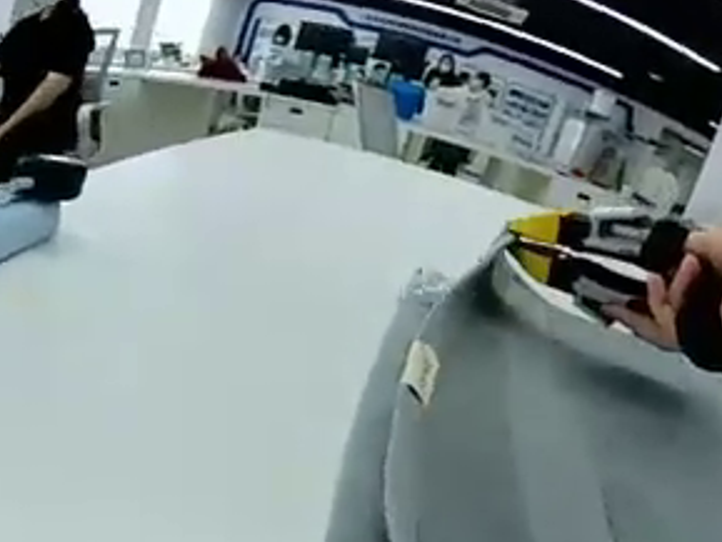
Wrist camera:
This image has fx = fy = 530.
Checking: how far is the point at x=228, y=223 from my camera right now (inches)? Format: JSON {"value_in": 17.6}
Which one is less deep in the scene, the point at x=573, y=96 or the point at x=448, y=435? Format: JSON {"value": "point at x=448, y=435"}
Find the distance between the point at x=43, y=268 and the camera. Measure in inches. Format: JSON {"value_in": 11.6}
